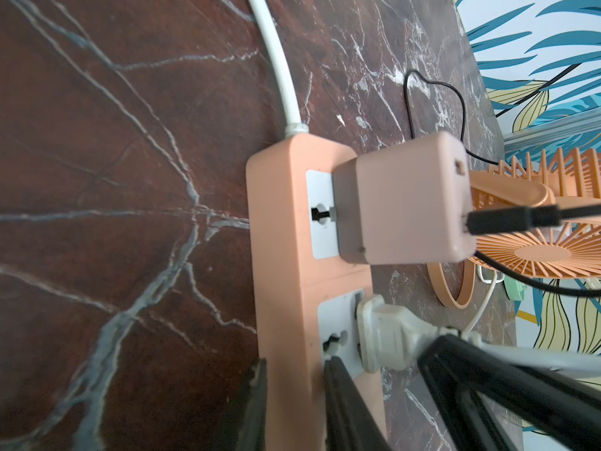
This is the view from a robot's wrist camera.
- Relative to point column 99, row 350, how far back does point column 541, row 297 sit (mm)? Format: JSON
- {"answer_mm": 521}
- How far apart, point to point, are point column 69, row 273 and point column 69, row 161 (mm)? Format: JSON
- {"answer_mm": 31}
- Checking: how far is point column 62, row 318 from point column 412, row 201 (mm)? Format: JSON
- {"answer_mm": 110}
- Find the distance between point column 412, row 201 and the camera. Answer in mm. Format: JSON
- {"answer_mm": 85}
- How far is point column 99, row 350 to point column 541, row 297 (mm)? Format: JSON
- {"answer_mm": 812}
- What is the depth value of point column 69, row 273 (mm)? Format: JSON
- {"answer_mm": 71}
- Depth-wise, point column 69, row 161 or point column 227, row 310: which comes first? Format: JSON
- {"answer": "point column 69, row 161"}
